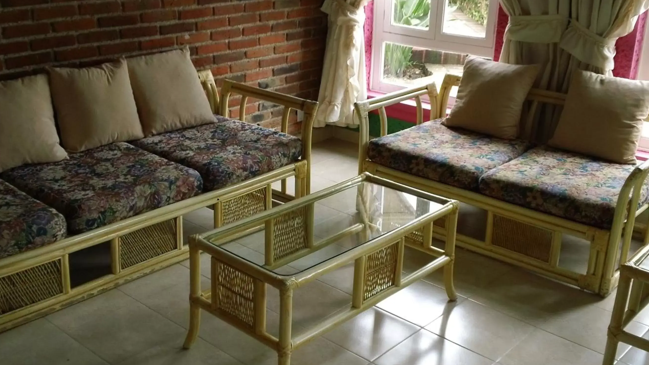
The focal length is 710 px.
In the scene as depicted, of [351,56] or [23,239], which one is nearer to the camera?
[23,239]

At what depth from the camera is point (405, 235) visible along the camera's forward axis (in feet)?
8.46

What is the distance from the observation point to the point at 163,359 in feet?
8.24

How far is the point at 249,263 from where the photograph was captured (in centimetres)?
225

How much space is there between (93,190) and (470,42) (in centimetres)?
254

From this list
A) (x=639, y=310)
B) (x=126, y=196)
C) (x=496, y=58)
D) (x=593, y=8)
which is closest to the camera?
(x=639, y=310)

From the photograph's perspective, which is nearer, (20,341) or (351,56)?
(20,341)

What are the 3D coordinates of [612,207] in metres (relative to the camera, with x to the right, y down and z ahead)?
(1.16, 0.10, 2.86)

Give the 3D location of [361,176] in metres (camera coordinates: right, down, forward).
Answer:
(0.16, -0.03, 3.07)

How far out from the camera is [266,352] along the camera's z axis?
257 cm

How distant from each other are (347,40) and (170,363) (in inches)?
104

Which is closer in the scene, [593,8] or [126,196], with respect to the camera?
[126,196]

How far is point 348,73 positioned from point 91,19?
66.3 inches

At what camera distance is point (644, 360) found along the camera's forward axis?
256 centimetres

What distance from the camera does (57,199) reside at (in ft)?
9.09

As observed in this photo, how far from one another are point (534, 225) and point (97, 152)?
1984mm

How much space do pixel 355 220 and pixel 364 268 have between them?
1.66 ft

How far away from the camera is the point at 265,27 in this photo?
434cm

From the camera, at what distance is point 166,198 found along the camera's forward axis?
3.00 meters

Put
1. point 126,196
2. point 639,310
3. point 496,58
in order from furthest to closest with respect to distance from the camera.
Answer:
point 496,58, point 126,196, point 639,310

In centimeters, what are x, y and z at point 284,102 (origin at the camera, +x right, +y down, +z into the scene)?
(-20, -41, 363)

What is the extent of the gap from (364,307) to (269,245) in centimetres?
42

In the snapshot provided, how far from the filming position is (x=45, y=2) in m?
3.30
